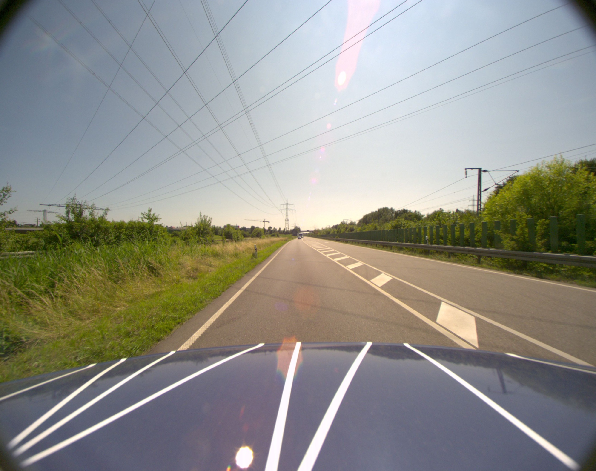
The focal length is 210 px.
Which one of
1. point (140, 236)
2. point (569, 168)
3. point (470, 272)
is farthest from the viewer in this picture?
point (140, 236)

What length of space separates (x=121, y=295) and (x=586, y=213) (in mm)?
17078

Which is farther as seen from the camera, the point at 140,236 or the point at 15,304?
the point at 140,236

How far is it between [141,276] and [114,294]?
2.46 metres

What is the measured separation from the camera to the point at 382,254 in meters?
15.7

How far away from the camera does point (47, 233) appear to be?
1173 cm

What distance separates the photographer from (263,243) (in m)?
31.0

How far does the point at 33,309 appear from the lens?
4314mm

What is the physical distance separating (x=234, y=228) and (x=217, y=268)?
115ft

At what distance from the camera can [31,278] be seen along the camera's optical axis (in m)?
5.41

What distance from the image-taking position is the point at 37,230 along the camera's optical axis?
11442 millimetres

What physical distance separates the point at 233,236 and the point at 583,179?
4246 cm

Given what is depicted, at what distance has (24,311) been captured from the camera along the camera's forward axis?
4258 millimetres

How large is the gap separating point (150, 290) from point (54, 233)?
11.3m

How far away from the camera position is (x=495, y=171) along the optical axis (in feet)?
69.0

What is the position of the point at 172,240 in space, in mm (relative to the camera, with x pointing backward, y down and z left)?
(-22537, 258, 13647)

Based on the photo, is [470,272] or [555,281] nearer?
[555,281]

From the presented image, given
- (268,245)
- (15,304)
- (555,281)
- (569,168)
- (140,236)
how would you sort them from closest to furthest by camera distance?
1. (15,304)
2. (555,281)
3. (569,168)
4. (140,236)
5. (268,245)

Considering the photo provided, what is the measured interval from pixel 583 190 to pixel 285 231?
57.1 metres

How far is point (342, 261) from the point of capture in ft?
41.1

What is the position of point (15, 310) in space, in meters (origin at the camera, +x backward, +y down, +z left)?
(-4.10, 1.42, 5.55)

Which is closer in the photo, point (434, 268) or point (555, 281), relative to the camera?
point (555, 281)

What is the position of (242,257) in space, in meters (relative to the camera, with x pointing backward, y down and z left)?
(-15.37, 1.41, 4.15)
